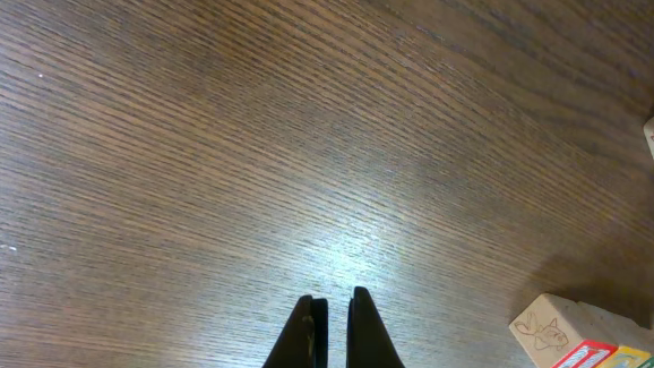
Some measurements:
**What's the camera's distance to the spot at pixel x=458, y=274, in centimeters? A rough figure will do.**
18 cm

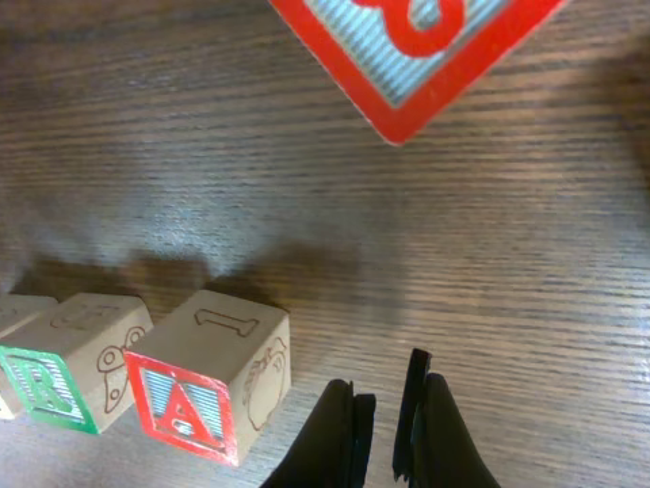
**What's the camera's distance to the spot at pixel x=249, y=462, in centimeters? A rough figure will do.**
16 cm

